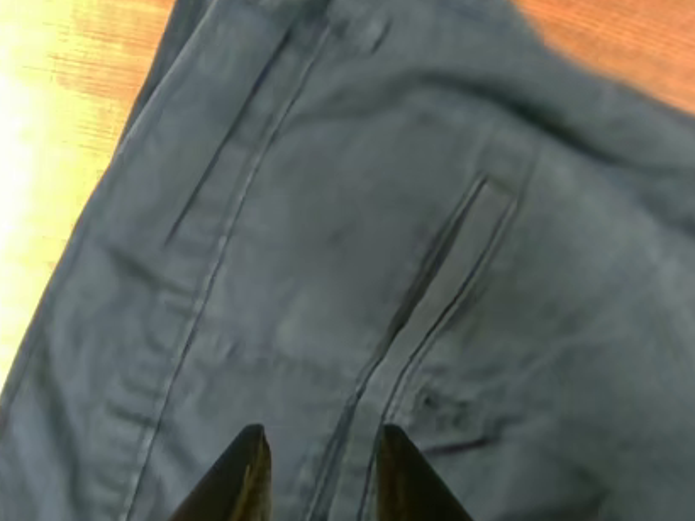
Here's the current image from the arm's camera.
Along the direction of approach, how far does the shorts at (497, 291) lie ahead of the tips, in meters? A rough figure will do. Looks like 0.10 meters.
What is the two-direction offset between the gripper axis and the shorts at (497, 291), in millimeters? It's 61 millimeters to the right and 25 millimeters down in the gripper's frame.
